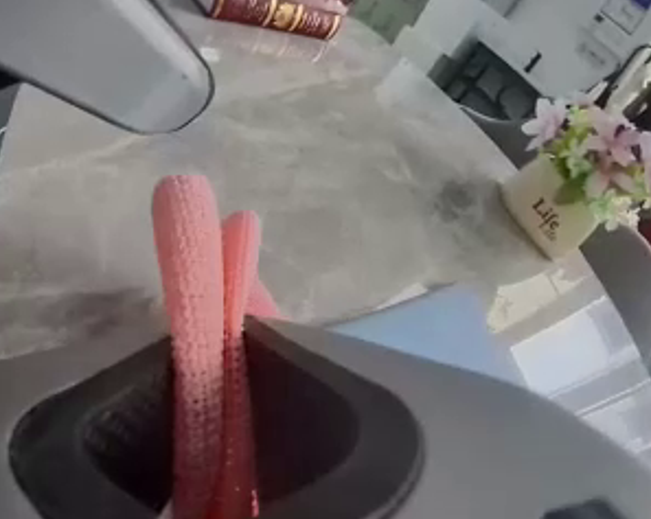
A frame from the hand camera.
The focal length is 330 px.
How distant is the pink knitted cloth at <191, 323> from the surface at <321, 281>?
4.8 inches.
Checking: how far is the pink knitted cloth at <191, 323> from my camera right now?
3.4 inches.
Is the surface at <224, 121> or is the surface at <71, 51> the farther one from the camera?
The surface at <224, 121>.
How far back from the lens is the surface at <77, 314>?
4.6 inches.
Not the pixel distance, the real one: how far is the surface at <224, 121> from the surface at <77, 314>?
6.9 inches.
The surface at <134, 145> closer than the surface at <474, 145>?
Yes.
